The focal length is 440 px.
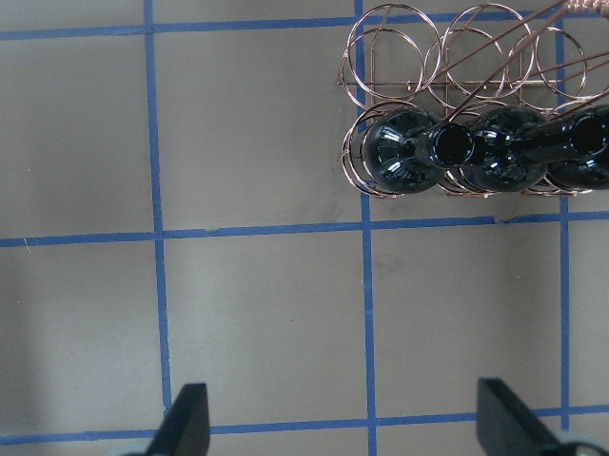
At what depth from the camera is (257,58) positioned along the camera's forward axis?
20.14 inches

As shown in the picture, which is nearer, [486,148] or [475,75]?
[486,148]

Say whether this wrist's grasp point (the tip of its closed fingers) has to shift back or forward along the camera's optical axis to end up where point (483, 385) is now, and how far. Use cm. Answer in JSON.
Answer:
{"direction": "back", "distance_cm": 2.0}

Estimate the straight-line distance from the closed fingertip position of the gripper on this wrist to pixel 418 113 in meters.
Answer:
0.256

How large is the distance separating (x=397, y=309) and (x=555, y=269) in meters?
0.197

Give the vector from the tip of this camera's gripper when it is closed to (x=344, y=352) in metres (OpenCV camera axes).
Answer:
(0.034, 0.093, 0.372)

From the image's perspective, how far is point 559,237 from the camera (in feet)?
1.741

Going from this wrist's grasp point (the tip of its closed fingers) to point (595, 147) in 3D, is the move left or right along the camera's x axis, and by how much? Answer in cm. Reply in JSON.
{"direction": "right", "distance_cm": 16.6}

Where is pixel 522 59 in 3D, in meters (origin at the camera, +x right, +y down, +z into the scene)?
(0.255, -0.199, 0.519)

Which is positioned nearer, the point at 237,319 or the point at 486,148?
the point at 486,148

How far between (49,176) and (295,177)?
28.7cm

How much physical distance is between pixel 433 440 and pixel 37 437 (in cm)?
48.1

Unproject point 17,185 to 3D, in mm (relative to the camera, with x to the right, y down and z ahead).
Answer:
(-337, -50, 514)

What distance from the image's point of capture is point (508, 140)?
13.62 inches

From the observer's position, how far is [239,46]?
1.674 ft

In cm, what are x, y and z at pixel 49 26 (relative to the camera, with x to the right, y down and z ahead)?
(-29.6, -23.2, 50.5)

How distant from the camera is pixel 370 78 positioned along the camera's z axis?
20.28 inches

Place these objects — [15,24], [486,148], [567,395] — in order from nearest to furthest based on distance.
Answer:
1. [486,148]
2. [15,24]
3. [567,395]

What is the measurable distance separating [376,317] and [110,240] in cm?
32.7

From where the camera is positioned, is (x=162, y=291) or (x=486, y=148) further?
(x=162, y=291)

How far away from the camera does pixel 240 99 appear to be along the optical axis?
1.685 ft

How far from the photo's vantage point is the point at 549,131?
0.296 meters

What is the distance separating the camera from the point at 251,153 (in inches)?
20.37

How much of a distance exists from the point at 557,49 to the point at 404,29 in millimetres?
182

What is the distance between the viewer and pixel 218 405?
0.533m

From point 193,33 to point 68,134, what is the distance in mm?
186

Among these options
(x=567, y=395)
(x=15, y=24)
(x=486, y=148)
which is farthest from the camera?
(x=567, y=395)
